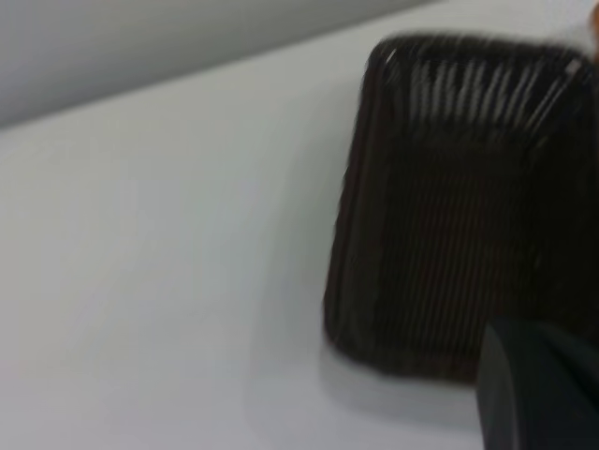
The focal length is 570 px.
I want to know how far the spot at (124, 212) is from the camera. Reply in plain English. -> I'd say 0.556 m.
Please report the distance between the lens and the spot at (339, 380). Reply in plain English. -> I'd estimate 0.455 m.
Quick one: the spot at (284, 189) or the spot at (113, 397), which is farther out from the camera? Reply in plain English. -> The spot at (284, 189) is the farther one.
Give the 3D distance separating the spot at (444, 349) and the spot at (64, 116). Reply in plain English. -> Roughly 0.462 m in a straight line.
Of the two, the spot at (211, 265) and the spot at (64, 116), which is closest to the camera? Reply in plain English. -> Pretty sure it's the spot at (211, 265).
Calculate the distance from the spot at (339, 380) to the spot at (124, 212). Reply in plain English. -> I get 0.263 m.
